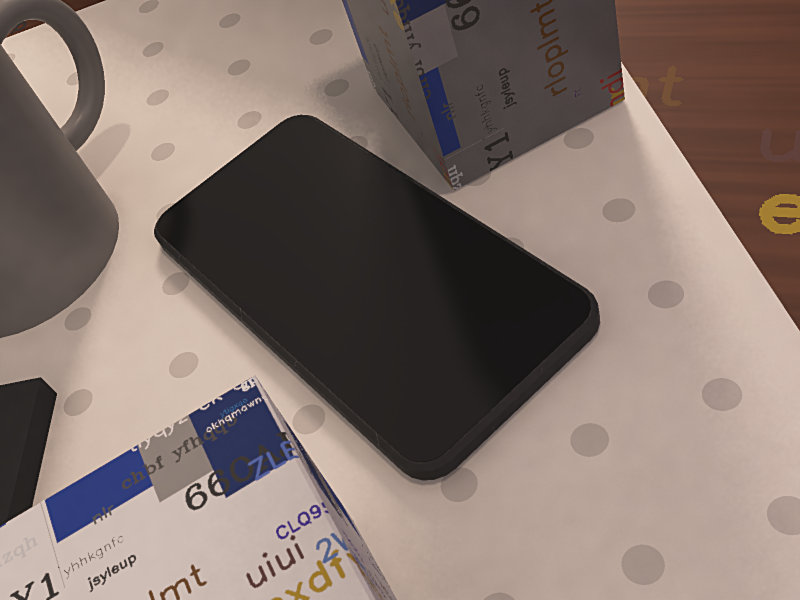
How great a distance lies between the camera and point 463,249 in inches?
11.68

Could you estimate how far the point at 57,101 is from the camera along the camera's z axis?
1.386 ft

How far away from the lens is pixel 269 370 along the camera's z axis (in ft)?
0.977

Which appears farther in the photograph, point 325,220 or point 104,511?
point 325,220

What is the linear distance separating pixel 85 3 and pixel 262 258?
0.752ft

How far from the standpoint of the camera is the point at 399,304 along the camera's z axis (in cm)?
29.0

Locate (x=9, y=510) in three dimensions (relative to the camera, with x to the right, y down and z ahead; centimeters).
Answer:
(-11.3, 6.1, 27.8)

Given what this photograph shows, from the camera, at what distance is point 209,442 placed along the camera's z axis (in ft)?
0.640

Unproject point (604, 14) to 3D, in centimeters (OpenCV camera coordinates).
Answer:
(6.4, -8.9, 30.1)

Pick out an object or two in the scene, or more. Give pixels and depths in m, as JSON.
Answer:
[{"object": "phone", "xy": [378, 292], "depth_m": 0.295}]

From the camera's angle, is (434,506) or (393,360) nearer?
(434,506)

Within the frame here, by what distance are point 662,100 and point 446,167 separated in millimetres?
78

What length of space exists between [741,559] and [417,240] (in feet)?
0.441

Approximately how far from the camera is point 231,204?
33.8 cm

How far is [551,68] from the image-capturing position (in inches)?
12.07

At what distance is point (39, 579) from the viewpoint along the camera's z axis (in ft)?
0.609

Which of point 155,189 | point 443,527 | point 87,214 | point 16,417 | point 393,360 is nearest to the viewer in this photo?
point 443,527

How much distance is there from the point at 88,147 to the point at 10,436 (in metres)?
0.145
